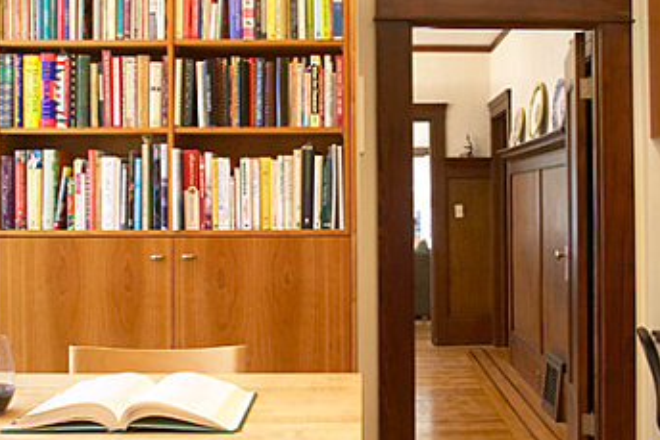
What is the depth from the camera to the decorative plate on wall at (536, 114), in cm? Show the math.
Opposite edges: (538, 82), (536, 137)
Actual size parallel to the image plane ~ 38.0 cm
Size in pixels = sqrt((538 - 536)**2 + (137 - 82)**2) = 55 px
Focal length ~ 800 px
Distance from the camera = focal length * actual size / size in pixels = 800 * 38.0 / 55 = 552.7 cm
